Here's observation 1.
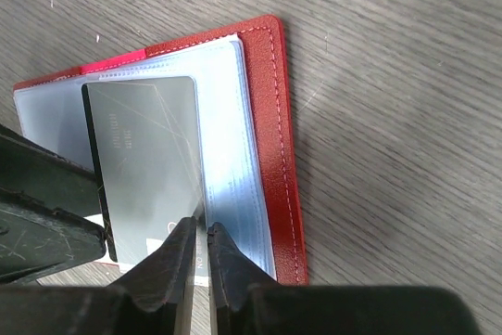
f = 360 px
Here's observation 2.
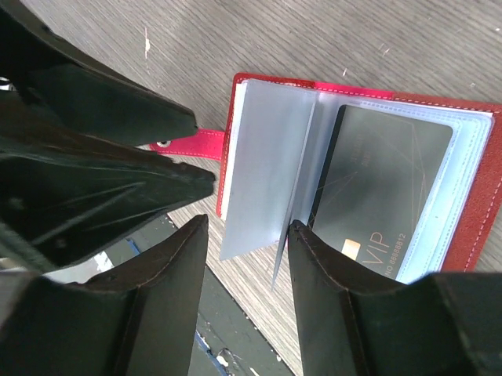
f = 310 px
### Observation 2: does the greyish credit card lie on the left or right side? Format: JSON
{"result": "right"}

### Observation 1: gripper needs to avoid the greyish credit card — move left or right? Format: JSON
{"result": "right"}

